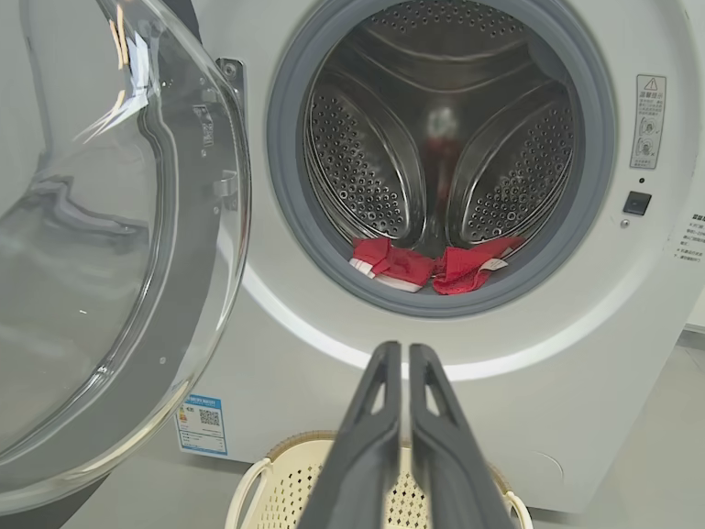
[request] depth from camera for the point at (249, 60)
Answer in a sentence.
[reply] The point at (249, 60) appears at a camera distance of 40.7 cm.
[request] Identify whichever of the point at (423, 151) and the point at (457, 282) lies farther from the camera. Answer in a sentence.
[reply] Of the point at (423, 151) and the point at (457, 282), the more distant from the viewpoint is the point at (423, 151).
[request] Report the depth value at the point at (626, 501). Answer in a sentence.
[reply] The range from the camera to the point at (626, 501) is 57.7 cm.
[request] At what distance from the camera does the point at (607, 256) appear? Answer in a sentence.
[reply] The distance between the lens and the point at (607, 256) is 40.2 cm.
